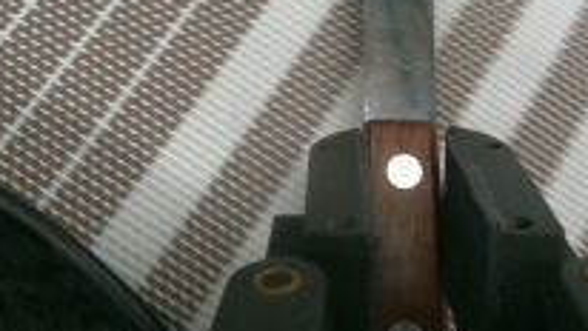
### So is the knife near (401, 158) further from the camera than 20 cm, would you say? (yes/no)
No.

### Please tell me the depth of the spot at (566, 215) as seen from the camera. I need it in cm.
12.1 cm or so.

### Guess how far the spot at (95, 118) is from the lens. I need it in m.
About 0.120 m.

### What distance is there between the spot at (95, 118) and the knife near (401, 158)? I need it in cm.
My estimate is 6.0 cm.

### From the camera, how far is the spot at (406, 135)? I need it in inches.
3.7 in from the camera.

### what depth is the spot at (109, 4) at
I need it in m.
About 0.124 m from the camera.

